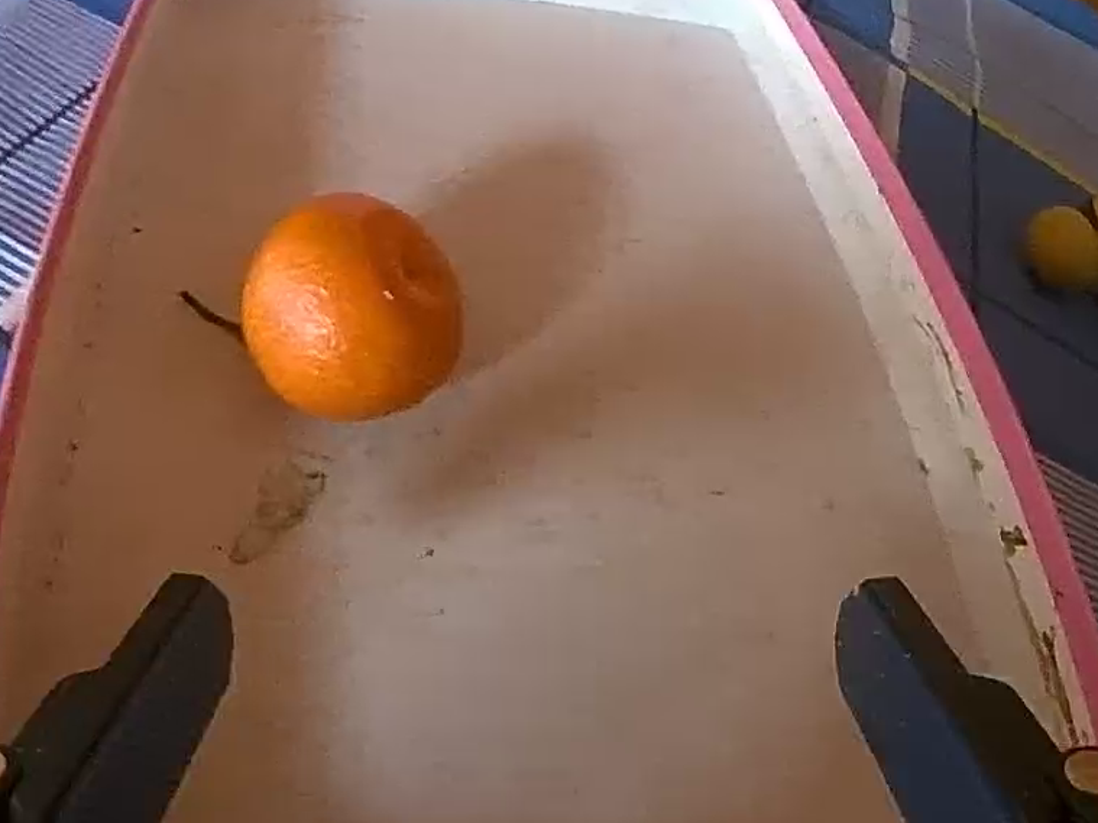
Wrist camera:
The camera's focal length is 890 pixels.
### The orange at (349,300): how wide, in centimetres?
about 3.8 centimetres

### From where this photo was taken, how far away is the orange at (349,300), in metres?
about 0.141 metres

